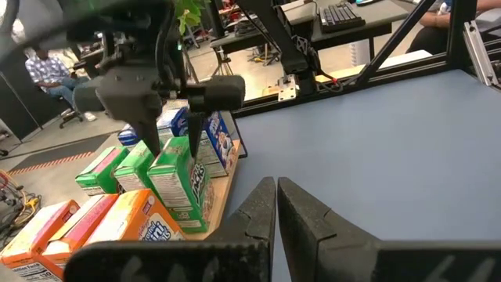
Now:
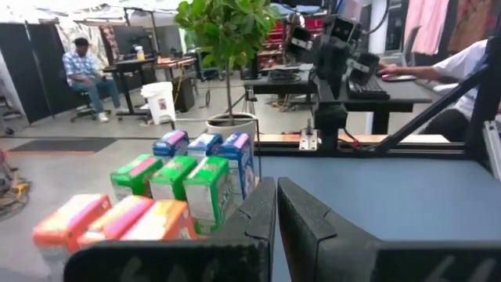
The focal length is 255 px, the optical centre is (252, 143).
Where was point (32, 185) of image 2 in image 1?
[42, 198]
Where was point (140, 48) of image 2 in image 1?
[101, 35]
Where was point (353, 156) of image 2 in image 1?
[334, 94]
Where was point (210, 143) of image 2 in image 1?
[175, 119]
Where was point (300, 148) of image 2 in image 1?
[280, 99]
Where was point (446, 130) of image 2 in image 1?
[428, 43]
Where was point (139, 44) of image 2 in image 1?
[99, 29]
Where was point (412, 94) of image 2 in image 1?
[389, 12]
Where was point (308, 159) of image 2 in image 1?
[288, 109]
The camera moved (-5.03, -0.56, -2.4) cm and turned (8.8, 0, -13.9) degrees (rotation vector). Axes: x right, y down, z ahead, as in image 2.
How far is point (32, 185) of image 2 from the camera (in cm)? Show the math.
In image 1: (42, 198)
Lens distortion: small
With the camera's turn undone = (42, 198) rotated by (-8.8, 0, 13.9) degrees = (24, 185)
Disparity in x = 24 − 32 = -8 px, too small to triangulate
Depth ≈ 239.1 cm
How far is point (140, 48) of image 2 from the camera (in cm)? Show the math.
In image 1: (101, 35)
Lens distortion: small
With the camera's turn undone = (101, 35) rotated by (-8.8, 0, 13.9) degrees = (134, 48)
Disparity in x = 134 − 140 = -6 px, too small to triangulate
Depth ≈ 376.1 cm
